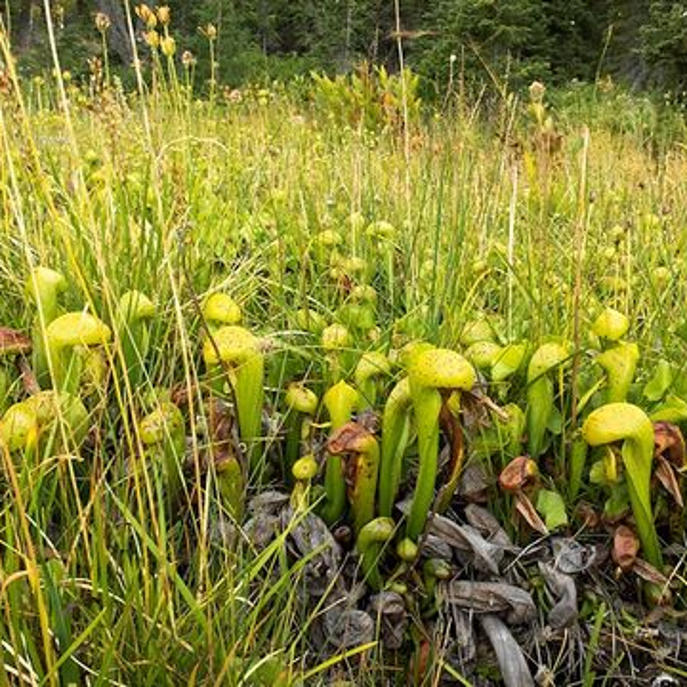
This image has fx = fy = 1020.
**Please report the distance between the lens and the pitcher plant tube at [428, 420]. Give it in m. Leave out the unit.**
1.54

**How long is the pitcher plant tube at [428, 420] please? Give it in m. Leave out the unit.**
0.28

